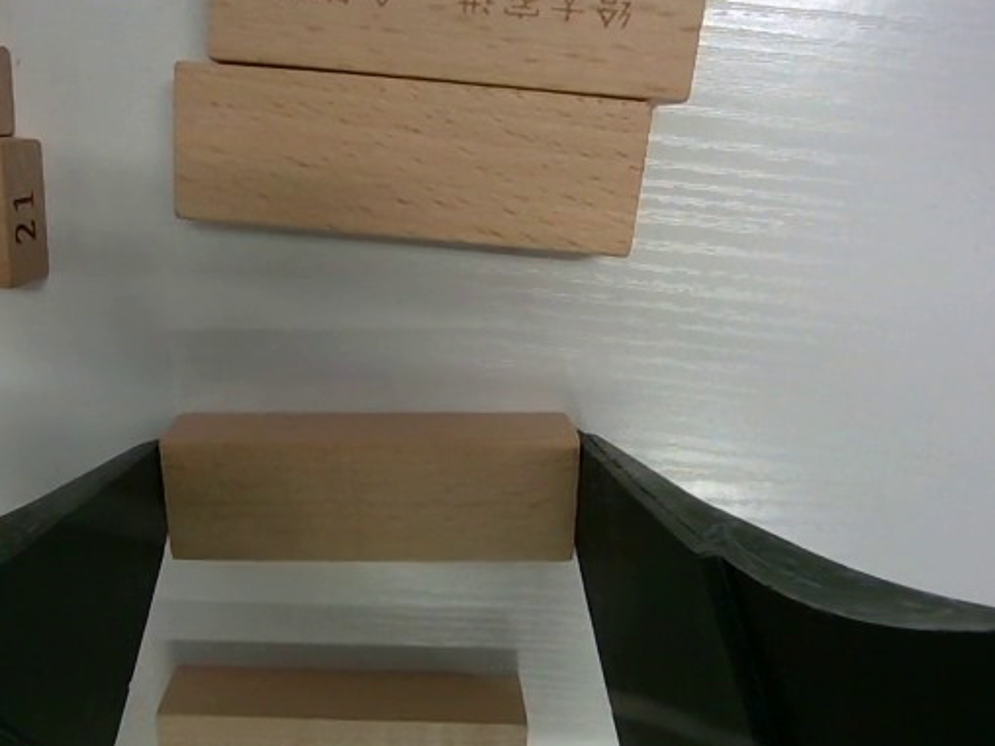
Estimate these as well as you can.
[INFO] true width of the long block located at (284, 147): 0.024 m
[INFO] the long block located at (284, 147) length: 0.074 m
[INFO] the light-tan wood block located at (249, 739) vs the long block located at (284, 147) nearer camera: the long block
